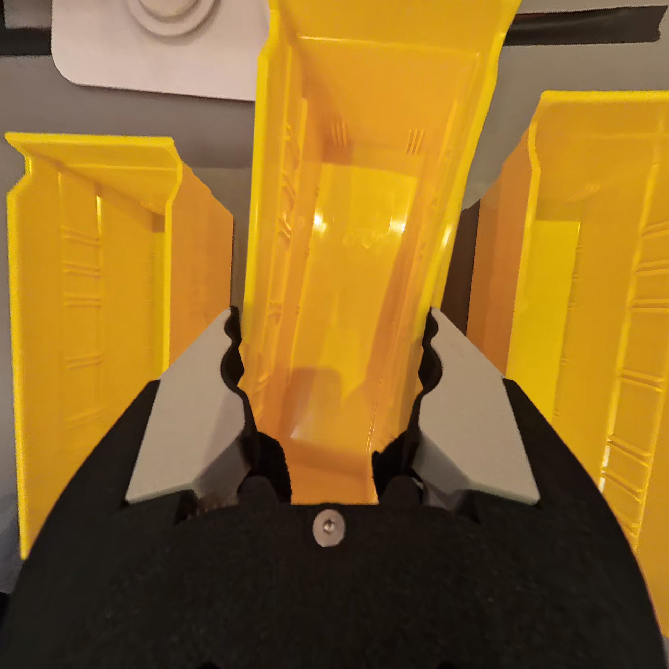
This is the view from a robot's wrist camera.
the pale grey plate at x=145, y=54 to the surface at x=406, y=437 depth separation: 166mm
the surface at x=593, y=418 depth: 205mm
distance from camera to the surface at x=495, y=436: 70mm
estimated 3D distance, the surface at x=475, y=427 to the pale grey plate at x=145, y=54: 383mm
